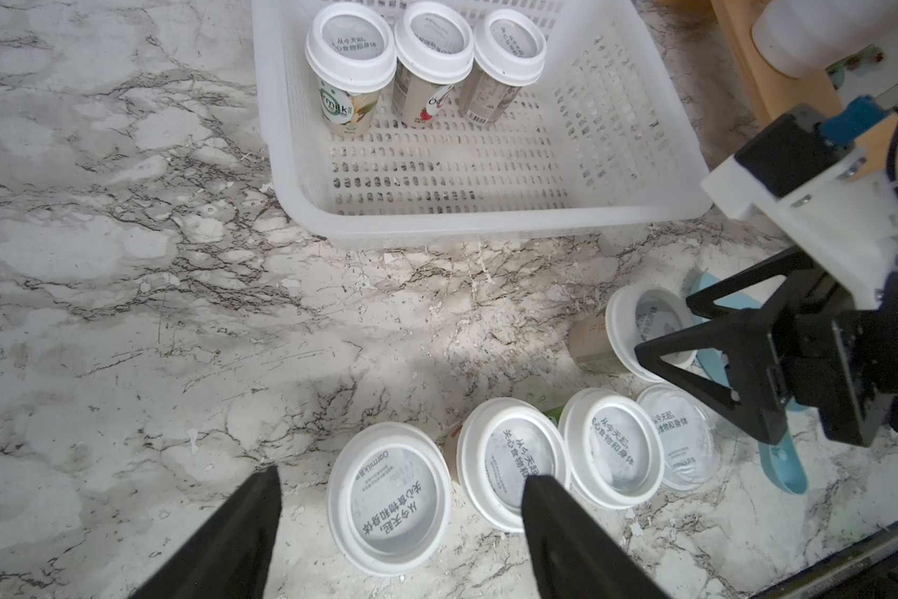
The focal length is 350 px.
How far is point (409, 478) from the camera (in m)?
0.194
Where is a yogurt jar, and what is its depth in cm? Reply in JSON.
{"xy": [348, 41], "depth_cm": 27.6}
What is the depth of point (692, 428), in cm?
26.3
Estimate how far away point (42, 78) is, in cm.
29.4
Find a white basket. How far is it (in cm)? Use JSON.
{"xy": [589, 156], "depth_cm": 35.7}
